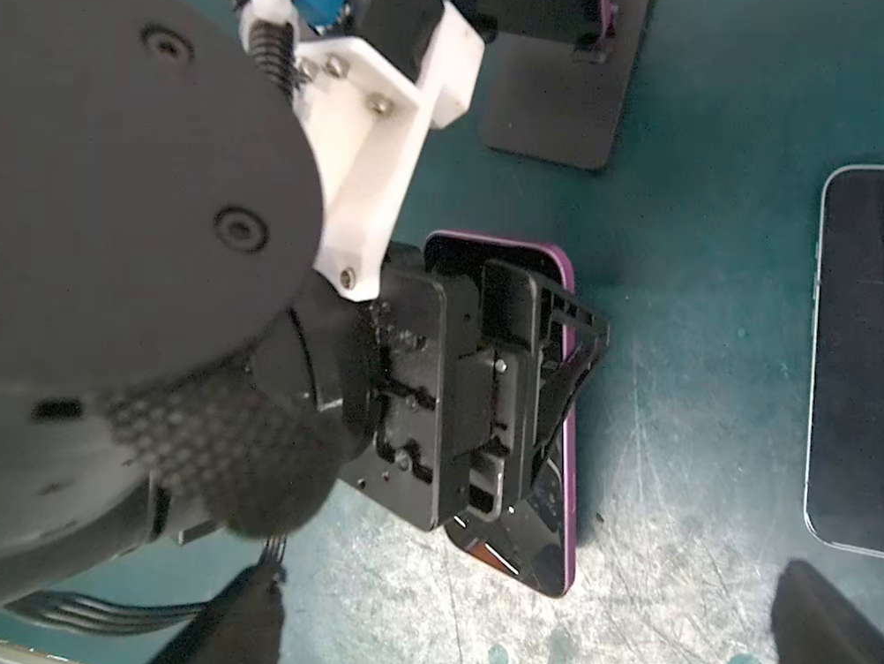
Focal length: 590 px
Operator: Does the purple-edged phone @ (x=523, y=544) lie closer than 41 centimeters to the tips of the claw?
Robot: Yes
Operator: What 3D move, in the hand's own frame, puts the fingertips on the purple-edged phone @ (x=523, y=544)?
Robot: 0.1 centimeters to the right, then 13.0 centimeters down, then 11.5 centimeters forward
